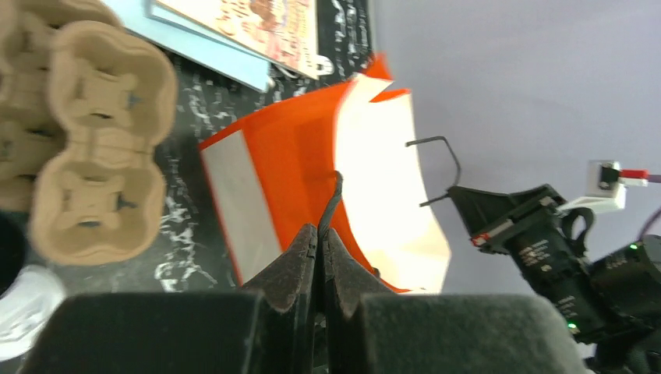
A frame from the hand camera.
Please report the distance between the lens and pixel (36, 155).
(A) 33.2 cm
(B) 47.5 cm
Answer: (A) 33.2 cm
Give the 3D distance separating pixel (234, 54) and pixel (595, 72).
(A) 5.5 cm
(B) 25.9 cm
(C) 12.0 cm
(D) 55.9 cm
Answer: (D) 55.9 cm
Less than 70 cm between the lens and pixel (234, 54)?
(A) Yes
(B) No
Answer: (A) Yes
